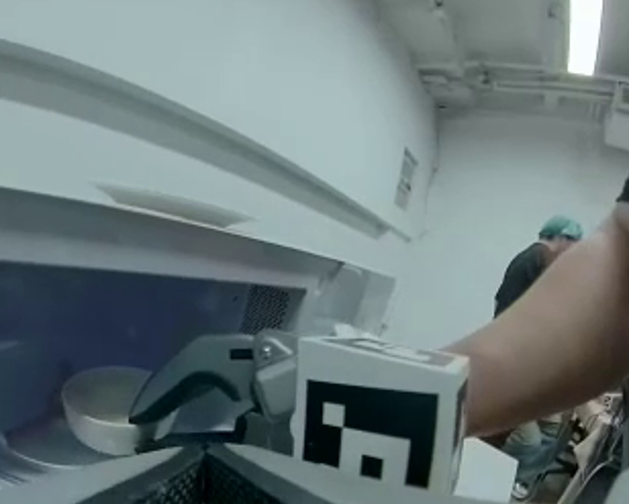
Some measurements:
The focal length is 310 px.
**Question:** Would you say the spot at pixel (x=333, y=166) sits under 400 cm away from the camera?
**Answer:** yes

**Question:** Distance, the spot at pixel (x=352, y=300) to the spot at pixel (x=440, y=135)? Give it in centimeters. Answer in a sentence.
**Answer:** The vector from the spot at pixel (x=352, y=300) to the spot at pixel (x=440, y=135) has a length of 414.0 cm.

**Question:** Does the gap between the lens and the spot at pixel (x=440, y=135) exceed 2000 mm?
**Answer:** yes

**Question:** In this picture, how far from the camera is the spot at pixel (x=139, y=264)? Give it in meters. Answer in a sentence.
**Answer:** The spot at pixel (x=139, y=264) is at a depth of 0.143 m.

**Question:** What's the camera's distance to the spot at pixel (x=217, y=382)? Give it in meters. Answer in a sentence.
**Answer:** The distance between the lens and the spot at pixel (x=217, y=382) is 0.158 m.

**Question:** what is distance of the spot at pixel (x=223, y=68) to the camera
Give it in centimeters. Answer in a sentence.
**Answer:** The camera sees the spot at pixel (x=223, y=68) at a depth of 129.8 cm.

